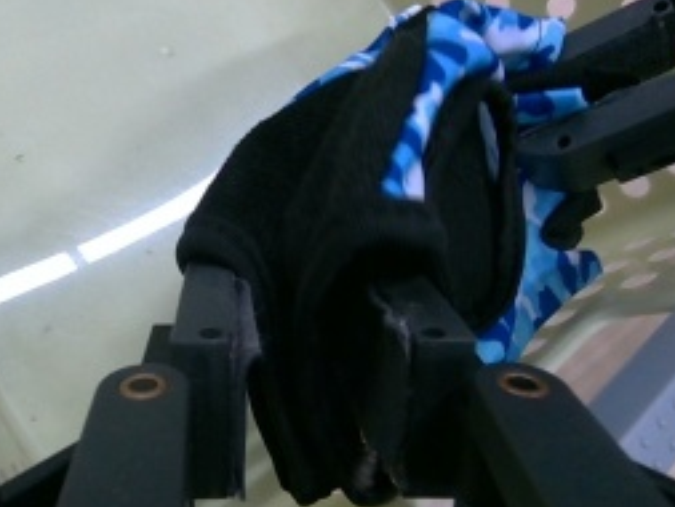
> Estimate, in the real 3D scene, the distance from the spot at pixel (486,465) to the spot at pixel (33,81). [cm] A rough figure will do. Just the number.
16
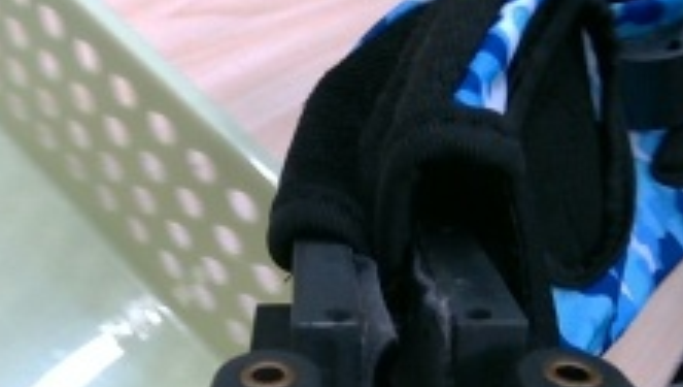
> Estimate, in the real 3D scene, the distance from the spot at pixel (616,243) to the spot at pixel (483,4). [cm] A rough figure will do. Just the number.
6
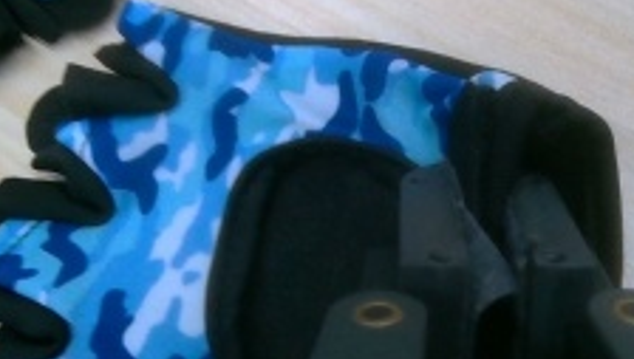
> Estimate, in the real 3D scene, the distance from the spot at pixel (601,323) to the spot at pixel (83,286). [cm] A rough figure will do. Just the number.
10
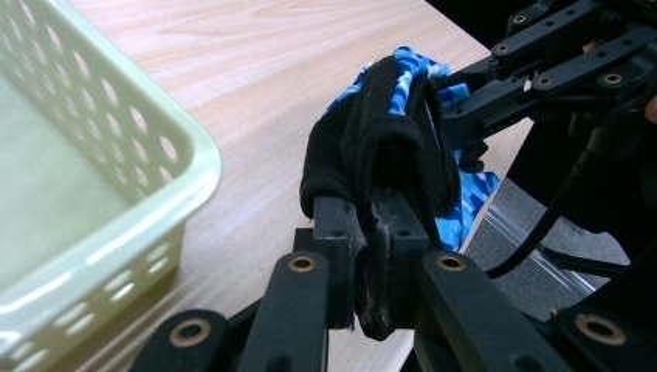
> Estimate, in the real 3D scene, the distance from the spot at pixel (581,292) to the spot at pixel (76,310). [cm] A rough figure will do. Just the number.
169
